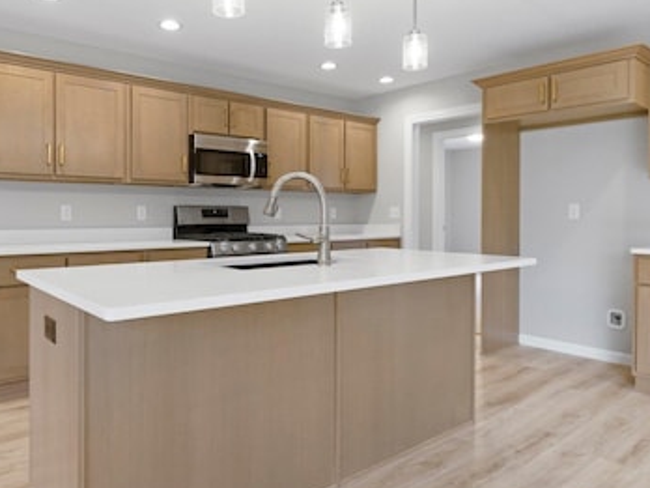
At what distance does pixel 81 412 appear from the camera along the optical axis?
4.62 feet

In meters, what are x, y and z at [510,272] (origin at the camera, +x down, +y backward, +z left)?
(0.22, -4.68, -1.51)

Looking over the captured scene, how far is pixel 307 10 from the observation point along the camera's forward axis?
3.37 m

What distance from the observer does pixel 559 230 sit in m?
4.45

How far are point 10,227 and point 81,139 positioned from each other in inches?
31.2

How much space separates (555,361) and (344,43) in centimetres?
308

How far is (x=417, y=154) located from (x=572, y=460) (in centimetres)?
342

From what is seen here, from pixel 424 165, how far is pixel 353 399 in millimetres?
3789

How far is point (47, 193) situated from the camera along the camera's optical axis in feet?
12.1

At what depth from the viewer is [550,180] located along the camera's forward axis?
176 inches

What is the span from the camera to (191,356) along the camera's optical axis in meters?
1.66

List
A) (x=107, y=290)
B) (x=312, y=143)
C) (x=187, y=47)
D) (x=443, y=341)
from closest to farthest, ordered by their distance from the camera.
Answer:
(x=107, y=290)
(x=443, y=341)
(x=187, y=47)
(x=312, y=143)

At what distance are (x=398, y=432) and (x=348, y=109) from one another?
163 inches

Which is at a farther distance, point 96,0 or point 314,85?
point 314,85

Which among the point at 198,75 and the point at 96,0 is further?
the point at 198,75

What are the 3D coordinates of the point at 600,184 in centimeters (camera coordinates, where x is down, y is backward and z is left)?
(-45, -419, -200)

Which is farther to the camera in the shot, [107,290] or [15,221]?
[15,221]

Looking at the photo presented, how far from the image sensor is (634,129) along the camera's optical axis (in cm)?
401

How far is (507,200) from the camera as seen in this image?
4534 mm

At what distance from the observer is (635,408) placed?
3.28 m

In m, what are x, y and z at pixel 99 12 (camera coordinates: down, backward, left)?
(-1.49, -3.24, 1.46)

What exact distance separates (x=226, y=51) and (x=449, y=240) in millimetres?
5332

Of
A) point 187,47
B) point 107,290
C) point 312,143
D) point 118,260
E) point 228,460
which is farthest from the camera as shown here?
point 312,143
